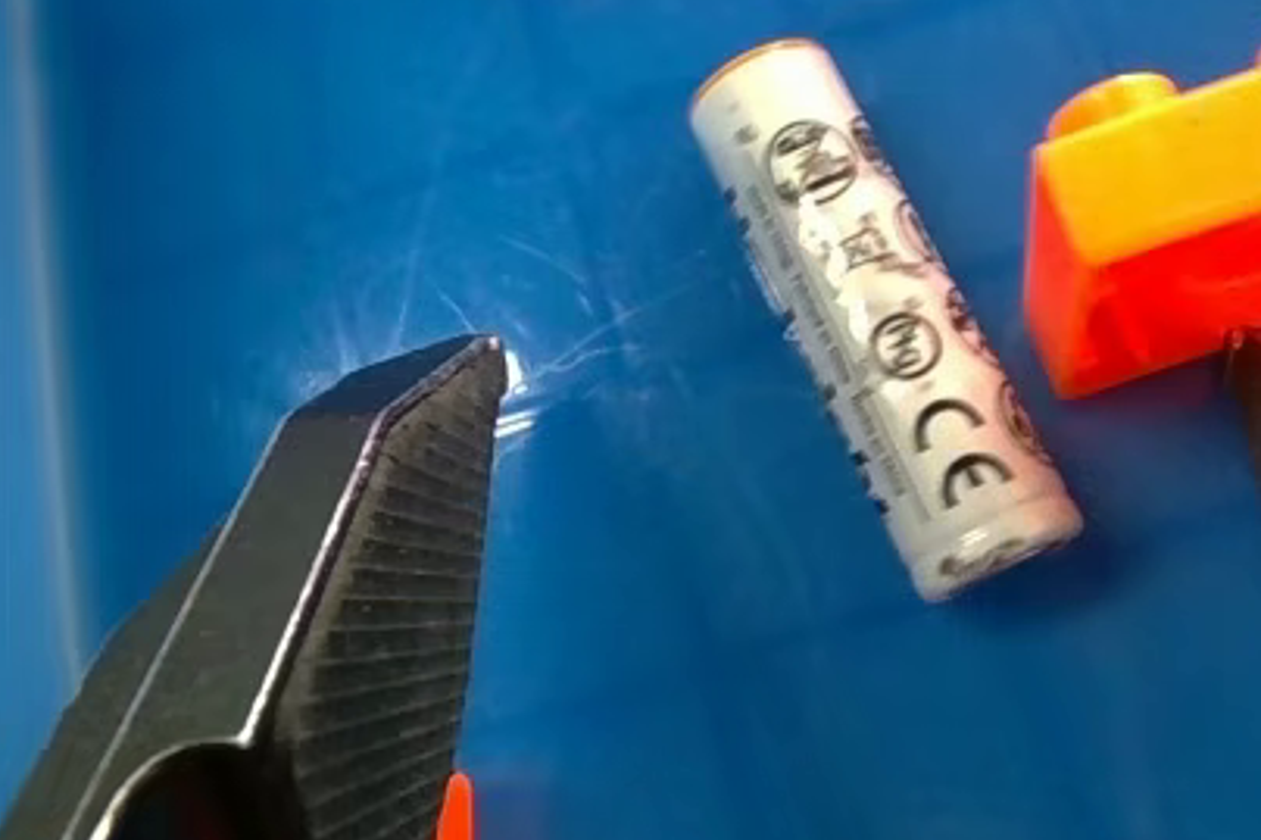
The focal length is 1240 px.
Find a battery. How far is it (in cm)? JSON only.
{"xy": [959, 473], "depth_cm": 9.8}
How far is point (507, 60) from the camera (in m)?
0.128
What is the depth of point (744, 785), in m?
0.102
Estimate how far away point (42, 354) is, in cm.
12.2
